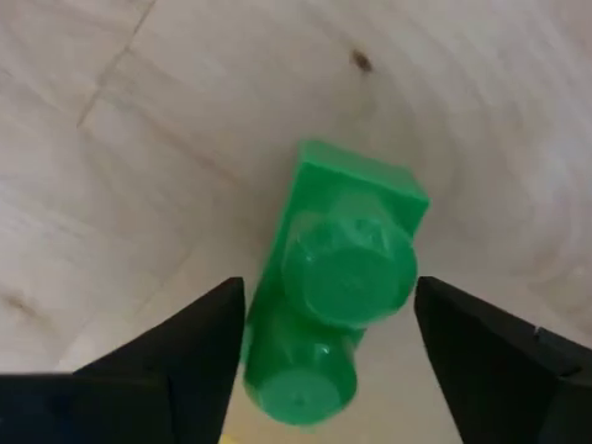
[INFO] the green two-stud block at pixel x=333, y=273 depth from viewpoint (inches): 3.2
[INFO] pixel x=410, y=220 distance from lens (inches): 3.8
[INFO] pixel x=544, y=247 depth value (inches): 4.5
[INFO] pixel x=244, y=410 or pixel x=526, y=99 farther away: pixel x=244, y=410
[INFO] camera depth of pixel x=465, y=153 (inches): 4.1
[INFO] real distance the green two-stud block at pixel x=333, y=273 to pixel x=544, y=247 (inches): 2.8
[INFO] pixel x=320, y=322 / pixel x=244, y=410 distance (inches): 2.9
